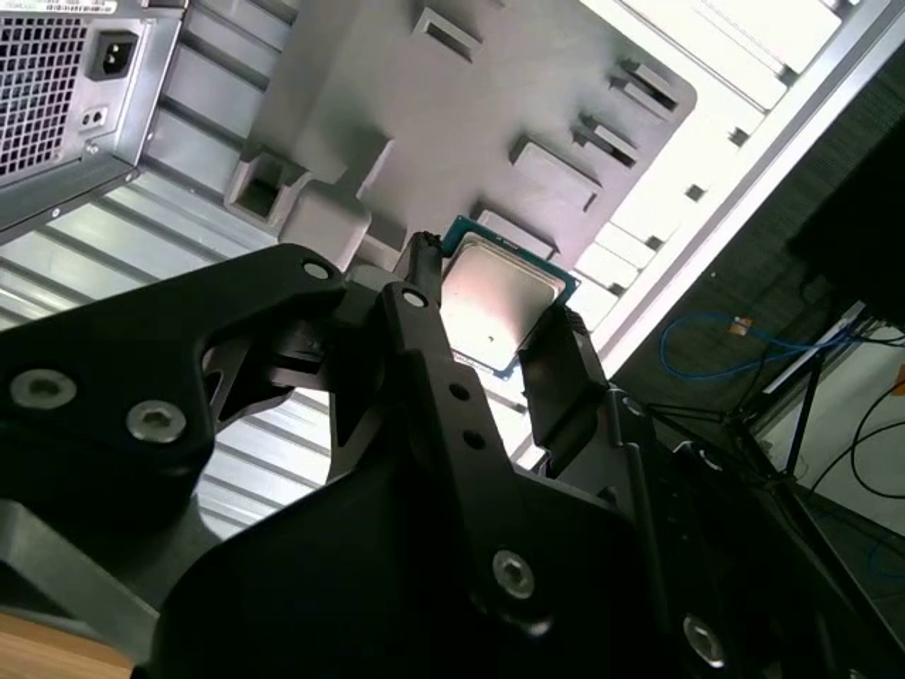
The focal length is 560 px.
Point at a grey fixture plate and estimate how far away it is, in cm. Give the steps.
Location: (369, 71)
Endpoints: (276, 73), (659, 150)
Apparent span = √((659 − 276)² + (150 − 73)²) = 391 px
Physical span ≈ 22.9 cm
Distance = focal length × physical span ÷ apparent span = 560 × 22.9 ÷ 391 = 32.8 cm
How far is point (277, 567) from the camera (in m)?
0.061
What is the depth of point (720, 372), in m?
1.422
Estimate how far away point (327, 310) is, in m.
0.110
